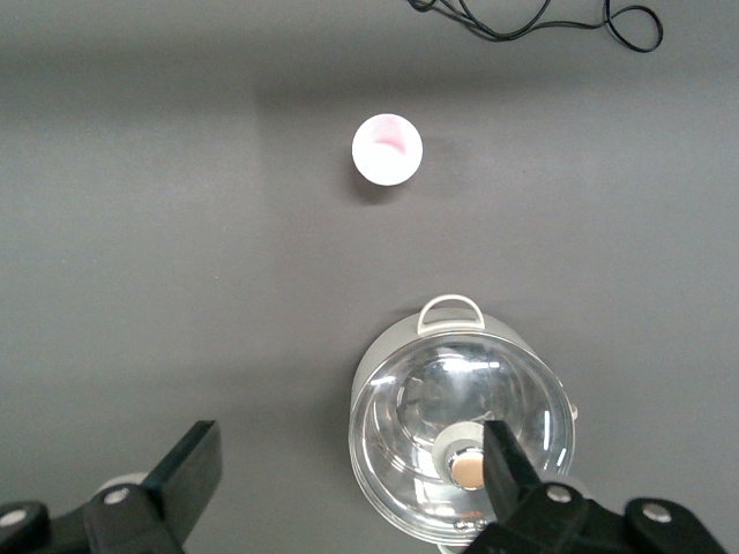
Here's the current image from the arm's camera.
point (228, 39) camera depth: 0.558 m
point (569, 226) camera distance: 0.579 m
point (619, 155) to point (88, 309) dist: 0.728 m
sensor-to-point (673, 244) distance: 0.580 m
point-to-point distance point (673, 244)–point (569, 226): 0.140 m
point-to-point distance point (228, 39)–point (552, 429): 0.614 m
depth reading for point (454, 382): 0.583 m
